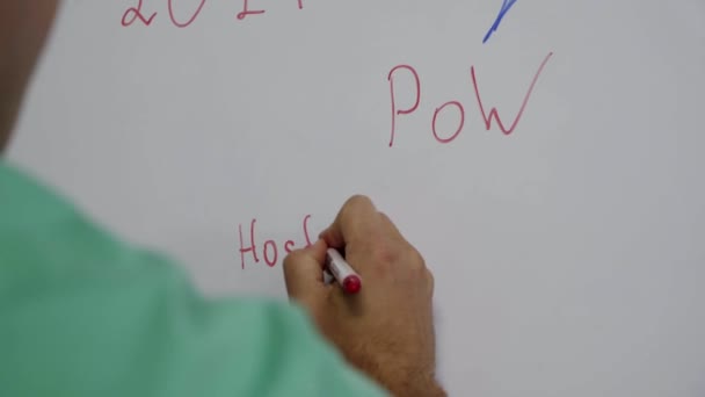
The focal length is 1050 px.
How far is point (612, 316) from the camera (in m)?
0.89
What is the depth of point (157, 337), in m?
0.59
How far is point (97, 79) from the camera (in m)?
0.99
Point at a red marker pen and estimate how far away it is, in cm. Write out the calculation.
Location: (342, 272)
Edges: (327, 251), (357, 291)
Size in the image = √((357 − 327)² + (291 − 251)²) = 50 px
Physical size ≈ 4.2 cm
Distance from the camera = focal length × physical size / size in the image = 1050 × 4.2 / 50 = 88.2 cm
